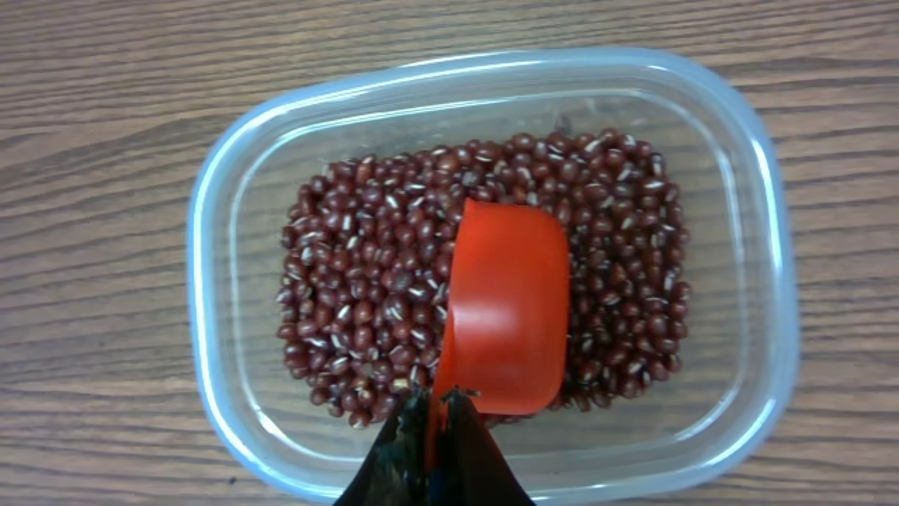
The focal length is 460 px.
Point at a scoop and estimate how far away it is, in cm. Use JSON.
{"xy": [507, 308], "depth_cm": 10.8}
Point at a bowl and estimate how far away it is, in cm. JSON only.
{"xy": [653, 444], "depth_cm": 18.1}
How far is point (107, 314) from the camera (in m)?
0.210
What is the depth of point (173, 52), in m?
0.210
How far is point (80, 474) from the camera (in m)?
0.208
